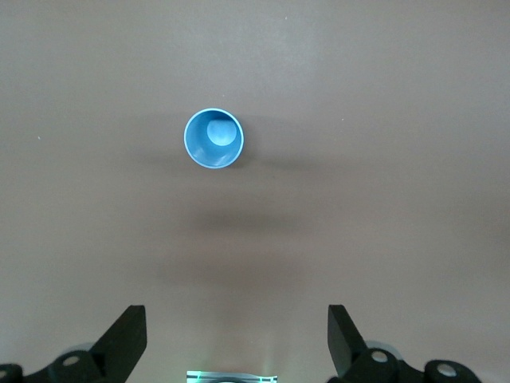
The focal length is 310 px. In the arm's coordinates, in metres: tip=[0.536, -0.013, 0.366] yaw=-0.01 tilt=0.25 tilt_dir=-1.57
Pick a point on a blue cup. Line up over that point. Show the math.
Blue cup: pixel (213, 132)
Spot straight below the gripper: (250, 157)
Offset right in the picture: about -0.060 m
Offset up in the picture: about 0.043 m
Picture right, in the arm's axes = (cos(yaw), sin(yaw)) = (cos(-0.01), sin(-0.01)) = (1.000, -0.010)
Picture up, in the arm's axes = (-sin(yaw), cos(yaw)) = (0.010, 1.000)
Move = offset right * picture right + offset up * picture up = -0.060 * (1.000, -0.010) + 0.043 * (0.010, 1.000) = (-0.060, 0.044) m
Goal = tip + move = (0.536, -0.013) + (-0.060, 0.044) = (0.476, 0.031) m
Distance to move = sqrt((-0.060)^2 + 0.044^2) = 0.074 m
Lined up to begin with (within 0.02 m)? 0.074 >= 0.02, so no
